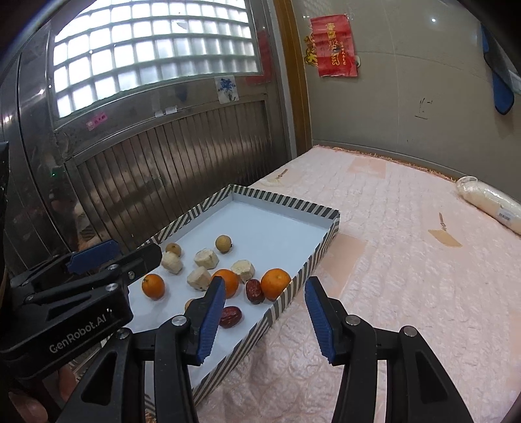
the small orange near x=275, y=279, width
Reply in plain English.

Width-wise, the small orange near x=275, y=279 comes in at 26 millimetres.

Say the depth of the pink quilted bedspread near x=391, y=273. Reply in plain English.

The pink quilted bedspread lies at roughly 213 millimetres from the camera.

